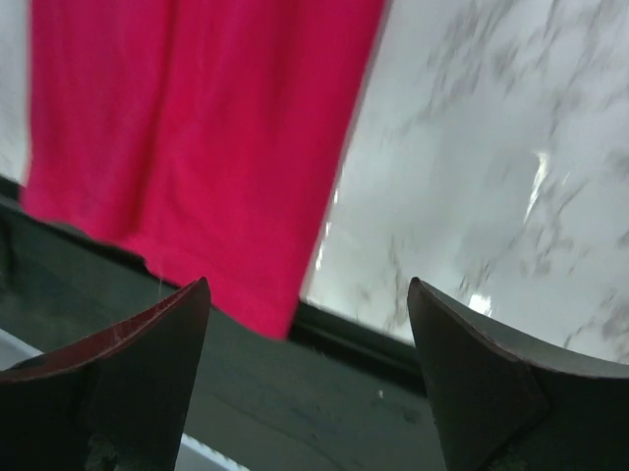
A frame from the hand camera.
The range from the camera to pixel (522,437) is 7cm.
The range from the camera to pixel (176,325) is 11cm.
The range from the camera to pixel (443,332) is 11cm.
